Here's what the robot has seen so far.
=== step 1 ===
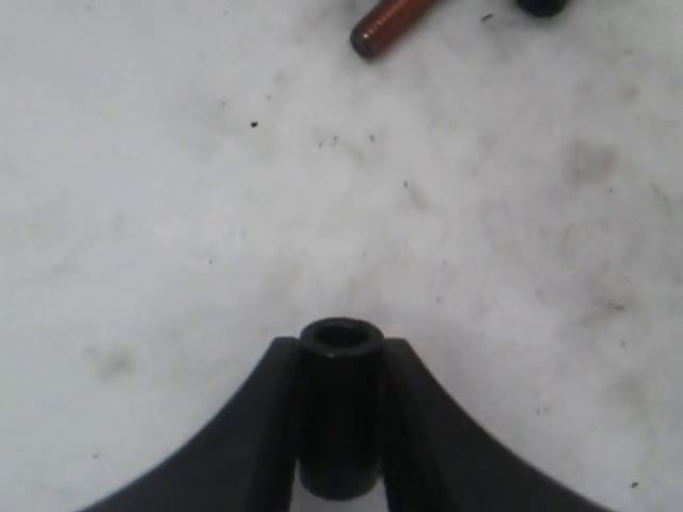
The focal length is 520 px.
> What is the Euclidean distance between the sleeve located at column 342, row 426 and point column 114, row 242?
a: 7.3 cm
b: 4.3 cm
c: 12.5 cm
a
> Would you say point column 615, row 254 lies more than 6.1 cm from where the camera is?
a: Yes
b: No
a
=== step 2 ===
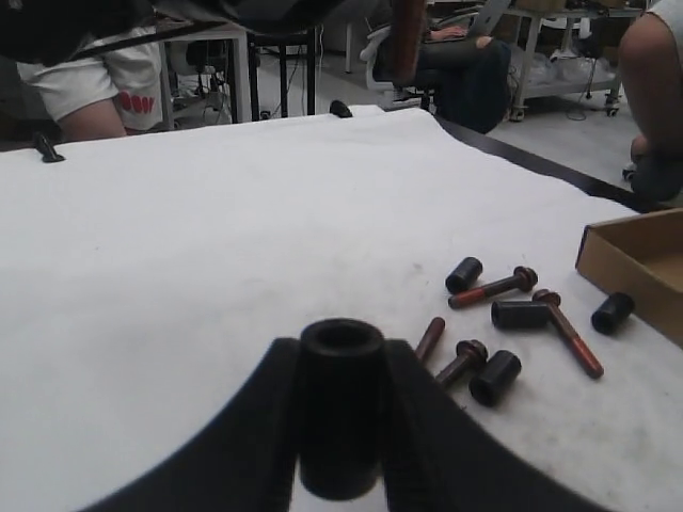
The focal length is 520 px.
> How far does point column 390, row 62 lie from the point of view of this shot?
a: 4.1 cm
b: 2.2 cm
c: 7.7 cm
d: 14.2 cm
d
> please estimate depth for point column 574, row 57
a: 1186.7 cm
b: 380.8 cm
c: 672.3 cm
b
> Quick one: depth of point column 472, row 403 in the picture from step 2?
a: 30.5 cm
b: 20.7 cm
a
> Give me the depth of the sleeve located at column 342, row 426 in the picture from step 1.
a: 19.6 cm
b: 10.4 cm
b
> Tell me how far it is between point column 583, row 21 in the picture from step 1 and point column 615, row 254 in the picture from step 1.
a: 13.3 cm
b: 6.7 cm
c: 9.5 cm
b
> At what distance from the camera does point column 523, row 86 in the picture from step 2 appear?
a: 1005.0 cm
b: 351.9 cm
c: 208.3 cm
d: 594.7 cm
b
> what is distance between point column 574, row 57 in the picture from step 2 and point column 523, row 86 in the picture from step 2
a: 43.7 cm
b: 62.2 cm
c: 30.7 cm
b
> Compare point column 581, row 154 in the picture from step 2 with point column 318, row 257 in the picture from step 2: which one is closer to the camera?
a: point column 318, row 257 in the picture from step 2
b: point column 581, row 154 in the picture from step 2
a
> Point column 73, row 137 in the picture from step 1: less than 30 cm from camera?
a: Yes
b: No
a
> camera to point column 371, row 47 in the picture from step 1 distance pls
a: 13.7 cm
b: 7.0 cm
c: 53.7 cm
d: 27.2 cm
a
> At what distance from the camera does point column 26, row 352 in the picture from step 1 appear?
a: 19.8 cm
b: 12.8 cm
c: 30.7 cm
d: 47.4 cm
b
